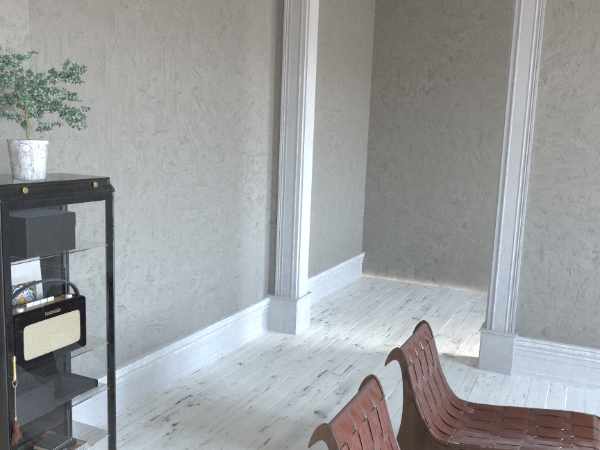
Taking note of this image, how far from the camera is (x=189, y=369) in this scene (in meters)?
4.25

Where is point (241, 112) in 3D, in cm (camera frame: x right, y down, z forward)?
(-43, -84, 458)

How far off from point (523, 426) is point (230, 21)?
3186mm

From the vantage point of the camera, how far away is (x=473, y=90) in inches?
260

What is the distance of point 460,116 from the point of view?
6.69m

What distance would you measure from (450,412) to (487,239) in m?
3.98

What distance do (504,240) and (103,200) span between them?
2.92m

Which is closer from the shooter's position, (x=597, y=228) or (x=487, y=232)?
(x=597, y=228)

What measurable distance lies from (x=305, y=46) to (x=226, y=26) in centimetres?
78

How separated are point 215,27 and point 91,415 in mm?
2683

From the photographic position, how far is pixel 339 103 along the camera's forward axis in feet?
20.7

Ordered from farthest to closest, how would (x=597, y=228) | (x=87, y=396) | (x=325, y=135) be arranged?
(x=325, y=135), (x=597, y=228), (x=87, y=396)

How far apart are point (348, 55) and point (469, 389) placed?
3698mm

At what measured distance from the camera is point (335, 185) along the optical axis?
6.40m

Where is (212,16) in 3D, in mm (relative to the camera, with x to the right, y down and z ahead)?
(-581, -1393, 4135)

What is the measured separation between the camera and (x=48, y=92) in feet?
7.14

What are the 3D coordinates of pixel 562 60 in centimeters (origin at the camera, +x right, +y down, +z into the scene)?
(175, -110, 408)

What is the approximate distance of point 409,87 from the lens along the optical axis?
6.89 m

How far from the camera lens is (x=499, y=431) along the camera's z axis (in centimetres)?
290

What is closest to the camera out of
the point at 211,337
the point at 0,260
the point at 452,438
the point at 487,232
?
the point at 0,260

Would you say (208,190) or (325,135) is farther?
(325,135)

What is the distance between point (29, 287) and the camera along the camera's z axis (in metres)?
2.21
